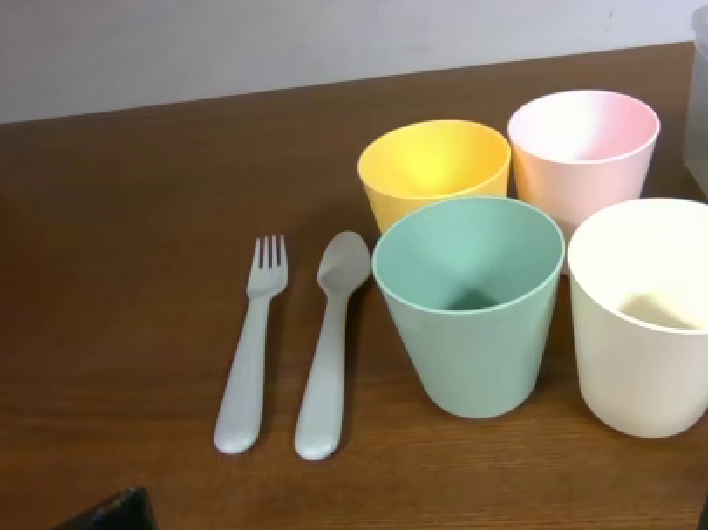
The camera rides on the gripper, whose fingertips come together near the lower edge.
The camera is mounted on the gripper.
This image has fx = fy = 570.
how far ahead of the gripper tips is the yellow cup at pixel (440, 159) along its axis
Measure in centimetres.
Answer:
25 cm.
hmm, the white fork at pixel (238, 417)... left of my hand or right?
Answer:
Left.
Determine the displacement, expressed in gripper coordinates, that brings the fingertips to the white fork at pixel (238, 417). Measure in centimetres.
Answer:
Left by 10 cm, down by 10 cm, forward by 16 cm.
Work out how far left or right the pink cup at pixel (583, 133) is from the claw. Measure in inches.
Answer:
Right by 3 in.
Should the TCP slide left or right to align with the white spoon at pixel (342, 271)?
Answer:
Left.
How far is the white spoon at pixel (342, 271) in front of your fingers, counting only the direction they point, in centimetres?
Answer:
26 cm.
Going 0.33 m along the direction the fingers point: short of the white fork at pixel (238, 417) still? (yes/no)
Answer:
No.
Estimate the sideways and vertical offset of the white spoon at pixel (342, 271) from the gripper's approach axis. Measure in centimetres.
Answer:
Left by 6 cm, down by 6 cm.
